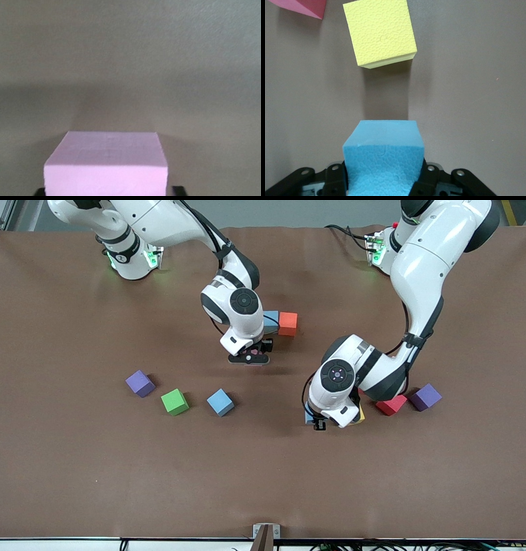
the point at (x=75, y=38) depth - 17.1 cm
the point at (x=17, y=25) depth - 17.0 cm
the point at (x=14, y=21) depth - 16.9 cm
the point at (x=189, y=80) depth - 17.6 cm
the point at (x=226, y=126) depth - 18.1 cm
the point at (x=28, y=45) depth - 17.2 cm
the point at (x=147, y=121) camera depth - 18.0 cm
